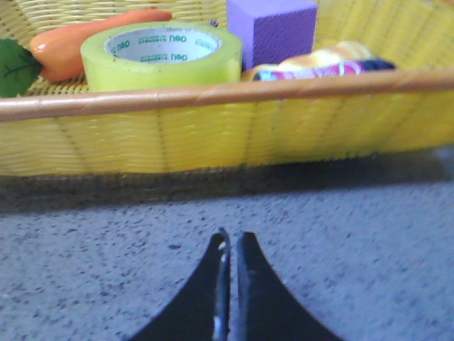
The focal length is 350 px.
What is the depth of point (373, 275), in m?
0.164
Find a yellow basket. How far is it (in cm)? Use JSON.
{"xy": [62, 129], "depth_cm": 16.1}
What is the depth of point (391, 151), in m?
0.223
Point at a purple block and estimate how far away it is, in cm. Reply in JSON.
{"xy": [274, 28], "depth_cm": 29.4}
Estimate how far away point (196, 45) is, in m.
0.284
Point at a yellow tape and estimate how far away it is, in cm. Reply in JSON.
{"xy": [149, 55], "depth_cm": 29.1}
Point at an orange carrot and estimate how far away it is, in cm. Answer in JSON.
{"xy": [55, 47], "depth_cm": 29.2}
